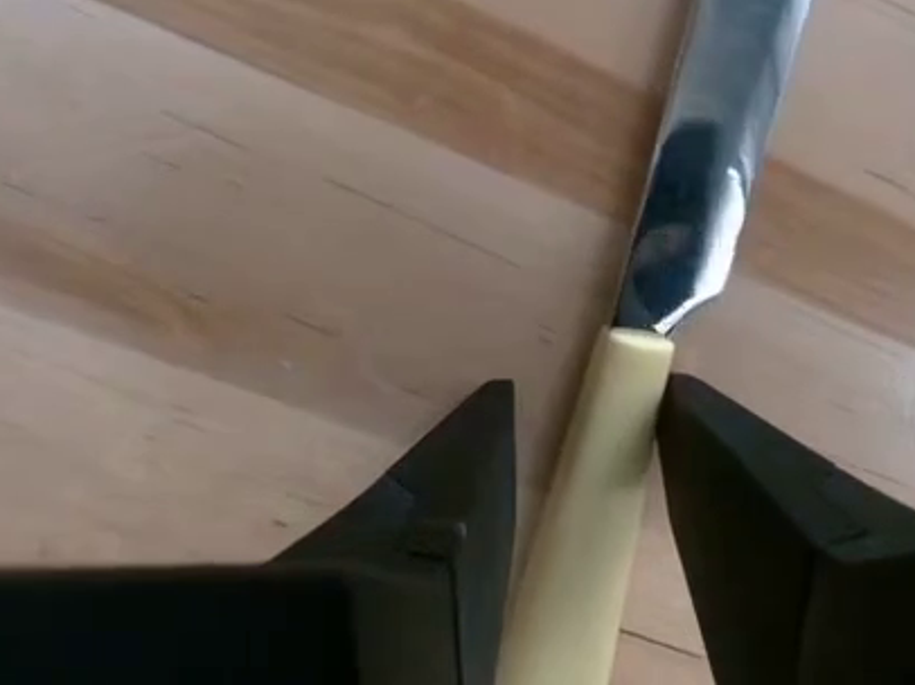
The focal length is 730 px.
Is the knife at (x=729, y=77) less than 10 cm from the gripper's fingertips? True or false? true
